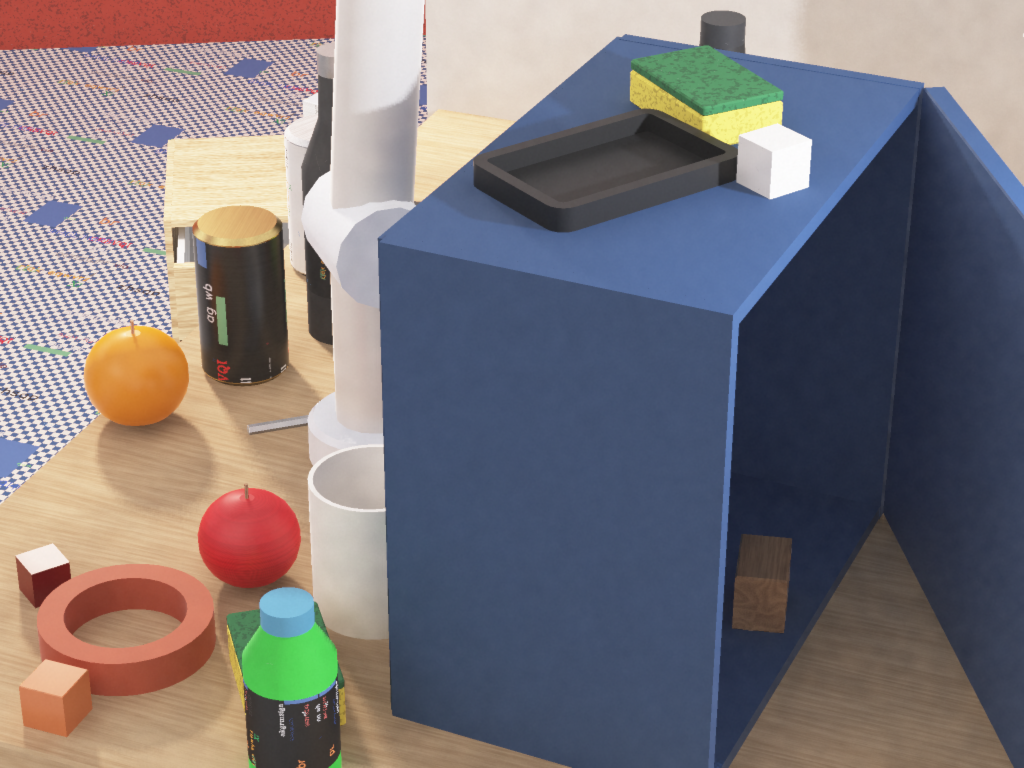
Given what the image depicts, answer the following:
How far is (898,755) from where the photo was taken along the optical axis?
1361mm

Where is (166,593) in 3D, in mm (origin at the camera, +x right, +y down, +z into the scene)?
(-219, 133, 1476)

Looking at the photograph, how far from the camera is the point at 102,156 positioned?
14.303 feet

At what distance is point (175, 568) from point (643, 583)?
0.393 m

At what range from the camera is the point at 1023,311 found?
128.1cm

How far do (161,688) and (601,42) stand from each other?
912 mm

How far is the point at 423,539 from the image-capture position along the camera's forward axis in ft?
4.333

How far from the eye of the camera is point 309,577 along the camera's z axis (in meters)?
1.522

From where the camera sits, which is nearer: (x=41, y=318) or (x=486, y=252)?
(x=486, y=252)

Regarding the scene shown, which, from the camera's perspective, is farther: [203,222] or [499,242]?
[203,222]

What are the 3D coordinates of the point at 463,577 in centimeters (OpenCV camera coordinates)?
(-2.7, 11.0, 132.1)

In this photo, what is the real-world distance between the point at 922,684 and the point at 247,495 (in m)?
0.439

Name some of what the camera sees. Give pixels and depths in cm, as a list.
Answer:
- cube [55,698]: 136.2 cm

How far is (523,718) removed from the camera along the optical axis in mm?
1349

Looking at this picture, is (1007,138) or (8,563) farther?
(1007,138)

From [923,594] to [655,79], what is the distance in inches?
15.21

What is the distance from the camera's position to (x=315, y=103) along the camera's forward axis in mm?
2893

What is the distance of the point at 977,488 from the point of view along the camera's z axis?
1381 mm
